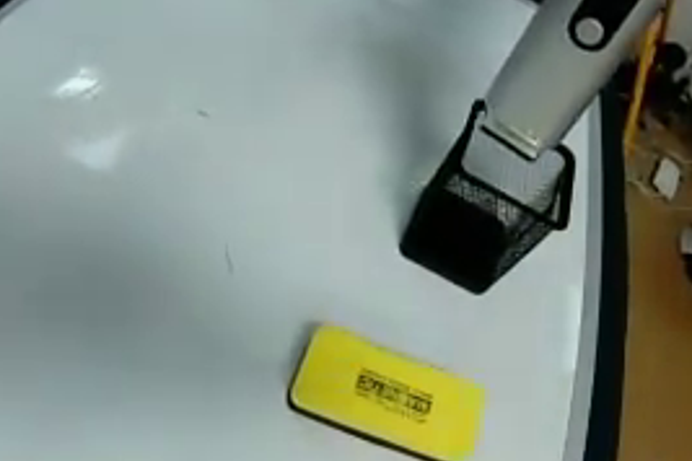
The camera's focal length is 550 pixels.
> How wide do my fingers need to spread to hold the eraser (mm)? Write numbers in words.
fifty-three millimetres
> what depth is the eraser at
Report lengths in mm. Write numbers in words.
three hundred millimetres
